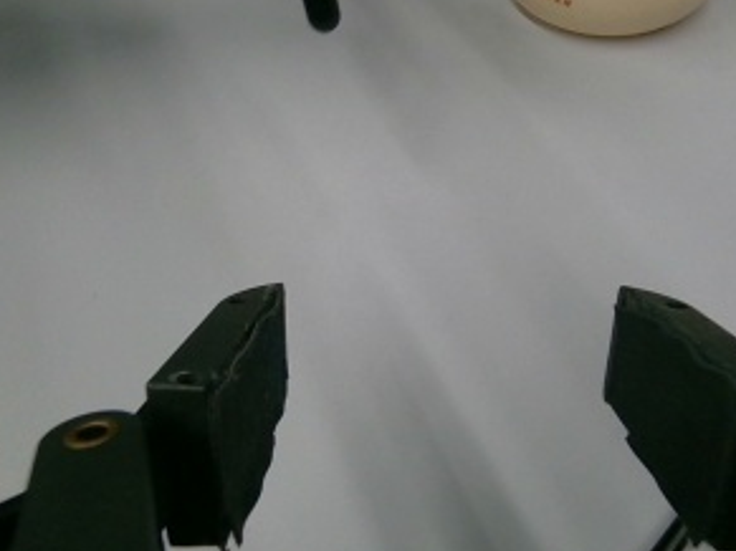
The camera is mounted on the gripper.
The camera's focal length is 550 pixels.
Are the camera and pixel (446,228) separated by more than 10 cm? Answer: yes
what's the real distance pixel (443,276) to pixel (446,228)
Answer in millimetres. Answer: 22 mm
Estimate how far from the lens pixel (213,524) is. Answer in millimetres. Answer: 72 mm
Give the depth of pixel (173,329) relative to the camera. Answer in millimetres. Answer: 199 mm
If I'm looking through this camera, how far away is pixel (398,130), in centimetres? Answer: 24 cm
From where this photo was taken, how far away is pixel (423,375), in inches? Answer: 7 in
